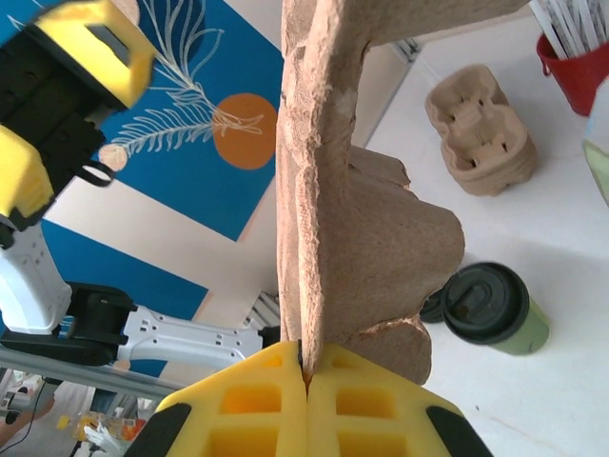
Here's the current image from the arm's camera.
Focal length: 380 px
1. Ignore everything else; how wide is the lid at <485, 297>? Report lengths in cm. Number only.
8.2
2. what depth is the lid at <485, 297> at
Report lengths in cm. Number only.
37.5
